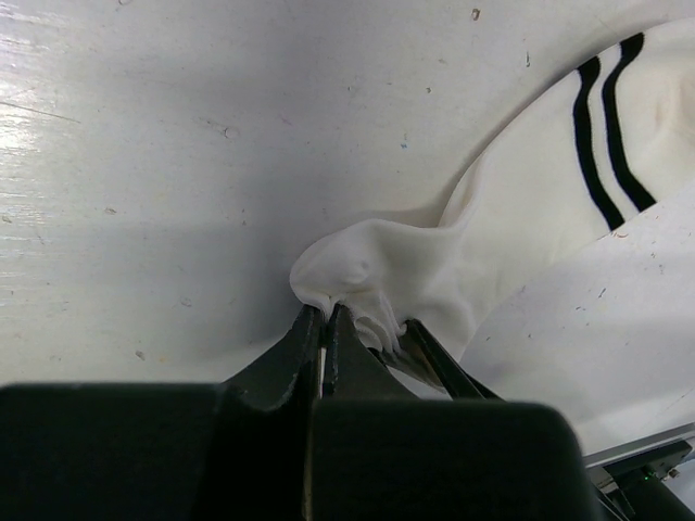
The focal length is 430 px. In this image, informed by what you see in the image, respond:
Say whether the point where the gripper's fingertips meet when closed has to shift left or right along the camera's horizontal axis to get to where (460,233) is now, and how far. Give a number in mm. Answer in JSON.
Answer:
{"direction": "right", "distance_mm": 47}

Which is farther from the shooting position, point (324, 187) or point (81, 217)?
point (324, 187)

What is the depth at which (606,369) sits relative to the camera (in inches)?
11.18

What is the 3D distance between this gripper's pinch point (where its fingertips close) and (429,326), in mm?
48

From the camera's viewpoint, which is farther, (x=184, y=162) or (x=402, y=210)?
(x=402, y=210)

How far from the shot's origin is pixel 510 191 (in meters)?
0.16

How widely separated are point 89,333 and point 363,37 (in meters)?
0.12

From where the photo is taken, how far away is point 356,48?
11.0cm

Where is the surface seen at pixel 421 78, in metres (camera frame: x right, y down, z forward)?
(0.022, -0.053, 0.121)

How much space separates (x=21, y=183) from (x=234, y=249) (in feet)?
0.18

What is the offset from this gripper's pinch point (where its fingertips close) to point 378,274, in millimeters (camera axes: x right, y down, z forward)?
(17, -14, -1)

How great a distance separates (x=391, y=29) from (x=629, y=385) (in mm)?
327

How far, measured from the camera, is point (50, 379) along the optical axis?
129 millimetres

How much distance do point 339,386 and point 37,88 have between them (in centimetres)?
8.9

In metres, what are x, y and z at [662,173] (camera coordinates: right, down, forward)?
(0.132, -0.038, 0.175)

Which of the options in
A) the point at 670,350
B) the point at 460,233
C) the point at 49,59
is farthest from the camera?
the point at 670,350

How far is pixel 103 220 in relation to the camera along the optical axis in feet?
0.36

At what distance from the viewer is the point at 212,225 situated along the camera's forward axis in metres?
0.12

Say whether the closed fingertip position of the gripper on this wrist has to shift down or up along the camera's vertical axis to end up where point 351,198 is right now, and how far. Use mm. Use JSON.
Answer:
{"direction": "up", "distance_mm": 38}

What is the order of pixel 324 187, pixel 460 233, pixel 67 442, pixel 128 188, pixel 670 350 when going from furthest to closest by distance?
pixel 670 350, pixel 460 233, pixel 324 187, pixel 128 188, pixel 67 442

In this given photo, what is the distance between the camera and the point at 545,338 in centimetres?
23.0

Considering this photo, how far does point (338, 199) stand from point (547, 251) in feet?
0.34

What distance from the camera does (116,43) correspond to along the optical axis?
9.0 centimetres

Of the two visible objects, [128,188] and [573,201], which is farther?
[573,201]

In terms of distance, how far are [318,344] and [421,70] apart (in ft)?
0.27

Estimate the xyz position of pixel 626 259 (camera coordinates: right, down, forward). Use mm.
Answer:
(145, -2, 217)

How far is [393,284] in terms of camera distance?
15.5cm
